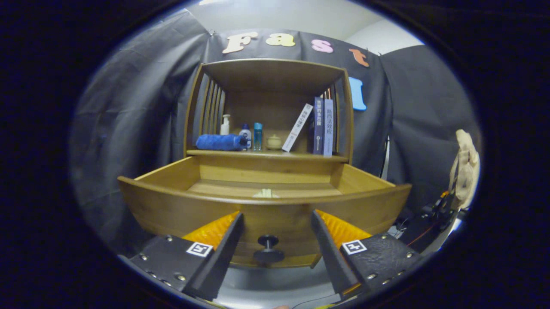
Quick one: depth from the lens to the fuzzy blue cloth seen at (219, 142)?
44.3 centimeters
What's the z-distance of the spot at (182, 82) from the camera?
64.1 centimeters
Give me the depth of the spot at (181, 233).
14.8 centimeters
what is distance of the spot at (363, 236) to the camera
8.1 centimeters
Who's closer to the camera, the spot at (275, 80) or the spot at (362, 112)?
the spot at (275, 80)
